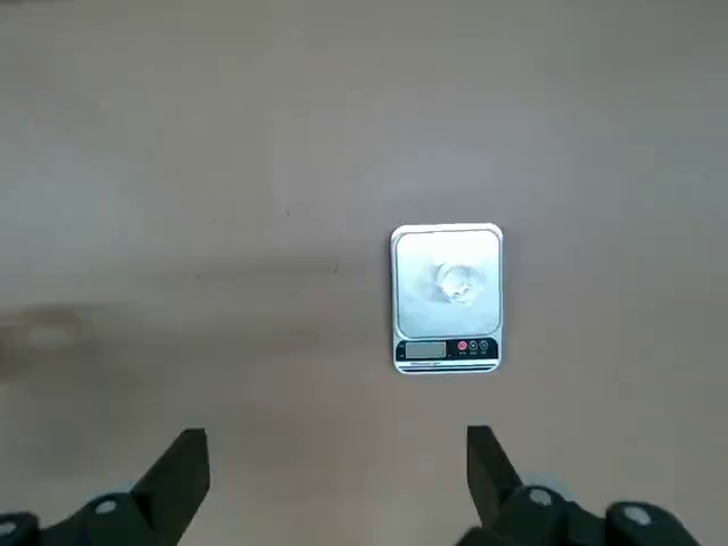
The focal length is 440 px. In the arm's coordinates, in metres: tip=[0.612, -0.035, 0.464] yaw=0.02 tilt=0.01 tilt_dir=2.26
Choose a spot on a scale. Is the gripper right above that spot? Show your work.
Scale: pixel (445, 298)
Where the gripper would land: (362, 279)
Offset right in the picture ≈ 0.108 m
Offset up in the picture ≈ -0.022 m
Picture right, in the arm's axes = (cos(yaw), sin(yaw)) = (cos(0.02), sin(0.02)) = (1.000, 0.020)
Picture up, in the arm's axes = (-sin(yaw), cos(yaw)) = (-0.020, 1.000)
Move = offset right × picture right + offset up × picture up = 0.108 × (1.000, 0.020) + (-0.022) × (-0.020, 1.000) = (0.108, -0.020) m
New position = tip + move = (0.612, -0.035) + (0.108, -0.020) = (0.720, -0.055) m
Length of the move = √(0.108² + (-0.020)²) = 0.110 m
Lined up (within 0.02 m)? 0.110 ≥ 0.02, so no
